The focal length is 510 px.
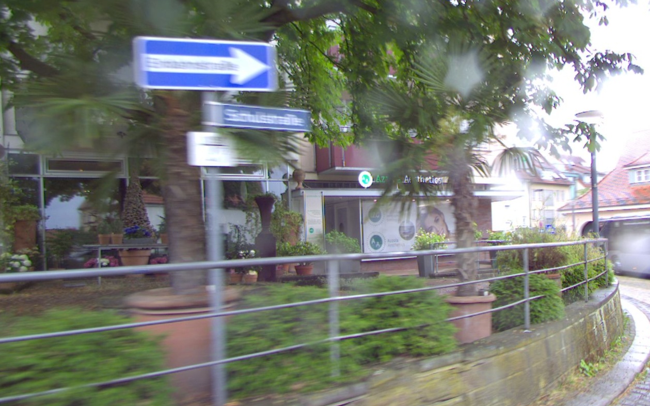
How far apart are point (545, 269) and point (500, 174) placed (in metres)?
1.77

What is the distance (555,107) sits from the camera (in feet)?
18.0

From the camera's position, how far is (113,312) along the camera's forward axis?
6.65 m

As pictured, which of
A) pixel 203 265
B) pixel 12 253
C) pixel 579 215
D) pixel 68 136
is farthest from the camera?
pixel 579 215

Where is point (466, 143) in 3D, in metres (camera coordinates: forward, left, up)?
(4.44, -1.27, 0.51)

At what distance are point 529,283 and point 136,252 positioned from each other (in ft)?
32.9

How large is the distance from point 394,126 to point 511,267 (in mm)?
2628

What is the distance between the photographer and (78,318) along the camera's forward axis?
21.5ft

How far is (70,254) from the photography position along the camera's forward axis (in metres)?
13.1

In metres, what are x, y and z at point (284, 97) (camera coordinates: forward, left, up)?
(3.80, 0.28, 0.73)

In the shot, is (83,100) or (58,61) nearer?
(83,100)

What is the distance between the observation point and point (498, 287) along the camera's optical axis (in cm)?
549

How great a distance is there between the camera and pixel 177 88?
333 centimetres

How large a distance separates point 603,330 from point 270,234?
6.27 meters

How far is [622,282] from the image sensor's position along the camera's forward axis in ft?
62.1

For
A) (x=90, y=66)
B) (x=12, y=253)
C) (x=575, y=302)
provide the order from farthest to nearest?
(x=12, y=253)
(x=575, y=302)
(x=90, y=66)

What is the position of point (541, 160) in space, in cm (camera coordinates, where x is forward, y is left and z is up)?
(501, -223, 43)

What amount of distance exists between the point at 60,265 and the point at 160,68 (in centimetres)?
1124

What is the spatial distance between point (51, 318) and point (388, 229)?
11.7m

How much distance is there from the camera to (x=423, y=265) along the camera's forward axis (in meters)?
14.0

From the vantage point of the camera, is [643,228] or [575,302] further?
[643,228]

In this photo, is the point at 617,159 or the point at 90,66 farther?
the point at 617,159

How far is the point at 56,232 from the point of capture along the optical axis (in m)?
12.7
